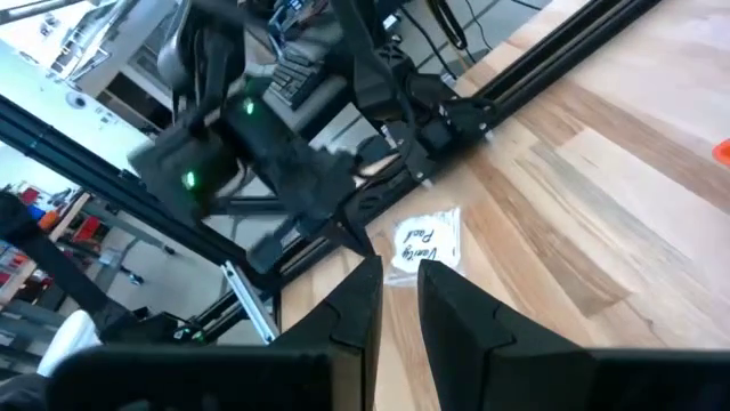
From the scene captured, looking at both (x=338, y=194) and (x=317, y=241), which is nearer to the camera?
(x=338, y=194)

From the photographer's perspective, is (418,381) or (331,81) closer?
(418,381)

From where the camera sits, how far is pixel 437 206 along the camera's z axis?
1.647ft

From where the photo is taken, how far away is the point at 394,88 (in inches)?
17.90

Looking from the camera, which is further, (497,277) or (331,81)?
(331,81)

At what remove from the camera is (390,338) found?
0.423m

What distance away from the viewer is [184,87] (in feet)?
1.038

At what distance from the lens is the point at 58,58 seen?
411.0 centimetres

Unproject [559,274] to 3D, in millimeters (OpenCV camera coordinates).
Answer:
(181, 63, 341)

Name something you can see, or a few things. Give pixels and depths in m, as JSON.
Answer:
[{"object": "white packet", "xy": [427, 243], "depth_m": 0.468}]

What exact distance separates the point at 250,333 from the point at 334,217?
0.349 metres

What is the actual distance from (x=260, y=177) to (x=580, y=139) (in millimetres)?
350

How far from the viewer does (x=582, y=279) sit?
325 mm

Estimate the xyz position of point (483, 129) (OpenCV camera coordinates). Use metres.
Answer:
(0.158, -0.103, 0.494)

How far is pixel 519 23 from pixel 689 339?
2.372 meters

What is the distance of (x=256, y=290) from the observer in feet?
1.997

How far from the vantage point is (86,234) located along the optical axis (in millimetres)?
3678

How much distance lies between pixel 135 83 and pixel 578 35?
5733 mm
